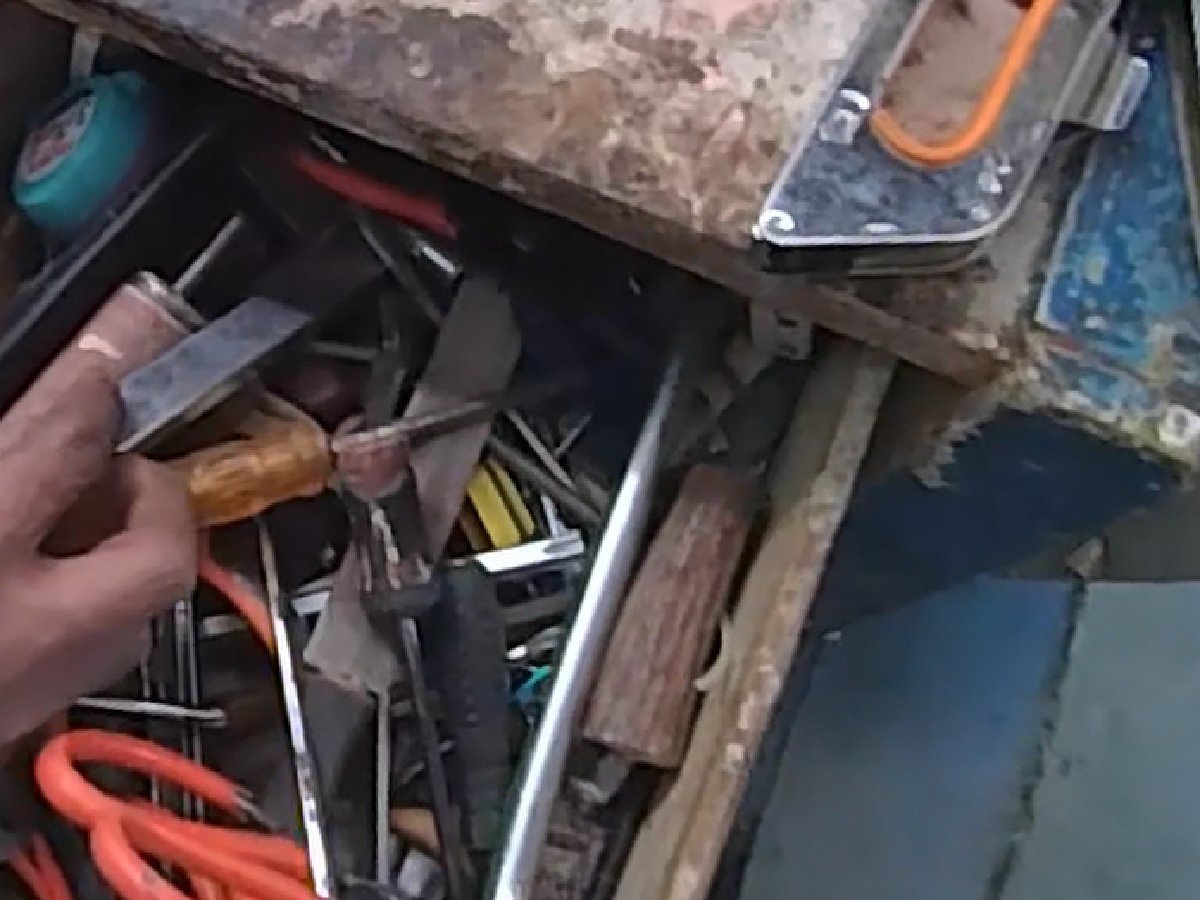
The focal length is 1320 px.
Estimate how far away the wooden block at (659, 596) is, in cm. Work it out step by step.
Opposite edges: (717, 463), (628, 762)
Physical size ≈ 9.8 cm
Apparent size = sqrt((717 - 628)^2 + (762 - 463)^2) = 312 px
Distance = focal length * physical size / apparent size = 1320 * 9.8 / 312 = 41.5 cm
